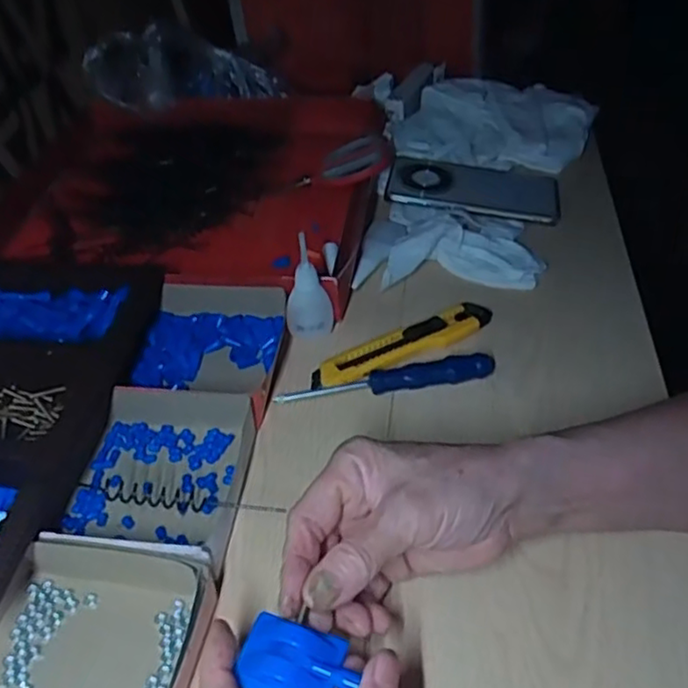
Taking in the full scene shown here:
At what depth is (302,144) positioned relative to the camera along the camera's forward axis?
0.747 metres

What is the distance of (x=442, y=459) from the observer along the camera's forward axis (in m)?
0.342

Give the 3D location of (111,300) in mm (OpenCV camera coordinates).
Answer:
(-177, -33, 516)

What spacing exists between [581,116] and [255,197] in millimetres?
359

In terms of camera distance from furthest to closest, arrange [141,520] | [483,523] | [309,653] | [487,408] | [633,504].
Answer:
[487,408] → [141,520] → [633,504] → [483,523] → [309,653]

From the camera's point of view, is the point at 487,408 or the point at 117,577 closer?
the point at 117,577

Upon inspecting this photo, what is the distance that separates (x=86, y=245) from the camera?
636 mm

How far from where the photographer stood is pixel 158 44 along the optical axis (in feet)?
2.401

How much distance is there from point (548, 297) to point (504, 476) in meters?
0.268

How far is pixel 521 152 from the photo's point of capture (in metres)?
0.704

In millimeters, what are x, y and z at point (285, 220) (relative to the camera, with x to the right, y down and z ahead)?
(-55, -116, 636)

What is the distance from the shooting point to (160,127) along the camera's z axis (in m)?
0.755

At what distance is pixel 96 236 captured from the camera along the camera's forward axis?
2.105 feet

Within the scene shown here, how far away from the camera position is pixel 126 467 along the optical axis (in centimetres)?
44.8

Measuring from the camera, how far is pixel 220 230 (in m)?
0.639

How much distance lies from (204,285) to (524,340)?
252 millimetres

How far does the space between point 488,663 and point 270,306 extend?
0.991ft

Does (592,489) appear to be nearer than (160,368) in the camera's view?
Yes

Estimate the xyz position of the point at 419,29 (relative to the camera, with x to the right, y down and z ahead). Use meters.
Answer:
(0.108, -0.452, 0.973)

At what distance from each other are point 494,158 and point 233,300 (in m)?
0.338

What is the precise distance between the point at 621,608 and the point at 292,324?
29.2 cm

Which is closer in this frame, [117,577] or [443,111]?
[117,577]

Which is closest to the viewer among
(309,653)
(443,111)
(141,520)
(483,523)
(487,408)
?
(309,653)
